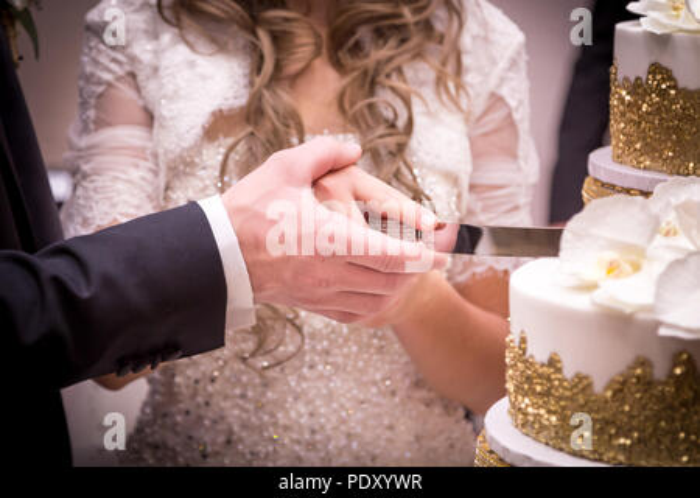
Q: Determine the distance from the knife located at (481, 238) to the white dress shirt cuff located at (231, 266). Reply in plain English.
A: roughly 8.1 inches
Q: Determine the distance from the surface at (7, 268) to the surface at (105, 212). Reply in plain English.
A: roughly 16.0 inches
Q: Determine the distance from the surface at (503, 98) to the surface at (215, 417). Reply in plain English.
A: roughly 19.6 inches
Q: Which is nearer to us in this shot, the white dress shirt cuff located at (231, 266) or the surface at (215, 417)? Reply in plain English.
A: Going with the white dress shirt cuff located at (231, 266).
